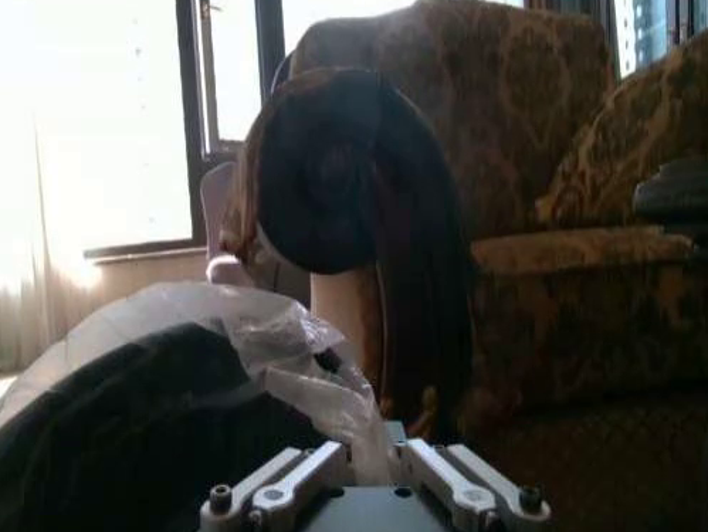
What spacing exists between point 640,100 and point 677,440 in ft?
1.843

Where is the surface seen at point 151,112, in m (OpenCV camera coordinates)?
(-1.381, -0.779, 3.088)

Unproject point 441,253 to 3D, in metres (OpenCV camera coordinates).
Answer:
(0.124, -0.013, 0.665)

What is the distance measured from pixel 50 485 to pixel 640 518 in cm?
83.2

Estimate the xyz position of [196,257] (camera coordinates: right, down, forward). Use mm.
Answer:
(-1050, -41, 3018)

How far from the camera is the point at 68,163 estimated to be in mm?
2884

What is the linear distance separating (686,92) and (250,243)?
2.852ft

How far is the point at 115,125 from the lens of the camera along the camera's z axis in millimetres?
3037

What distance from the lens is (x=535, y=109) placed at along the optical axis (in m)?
1.291

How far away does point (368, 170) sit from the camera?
0.649 metres

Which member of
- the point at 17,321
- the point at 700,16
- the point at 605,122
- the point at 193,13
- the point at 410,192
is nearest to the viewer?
the point at 410,192

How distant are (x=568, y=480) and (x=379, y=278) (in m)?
0.379

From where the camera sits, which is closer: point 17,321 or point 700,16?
point 700,16

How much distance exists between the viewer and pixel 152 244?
3062 millimetres

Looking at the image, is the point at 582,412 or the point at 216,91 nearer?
the point at 582,412

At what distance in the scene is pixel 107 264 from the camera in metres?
2.926

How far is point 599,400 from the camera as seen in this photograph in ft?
2.312

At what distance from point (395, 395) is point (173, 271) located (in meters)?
2.491

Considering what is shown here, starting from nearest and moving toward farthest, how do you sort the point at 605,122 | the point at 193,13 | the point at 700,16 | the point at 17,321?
the point at 605,122 < the point at 700,16 < the point at 17,321 < the point at 193,13

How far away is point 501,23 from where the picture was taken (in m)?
1.321

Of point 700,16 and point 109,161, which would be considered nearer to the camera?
point 700,16

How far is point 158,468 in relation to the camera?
0.689 feet

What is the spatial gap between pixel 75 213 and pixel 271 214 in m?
2.859
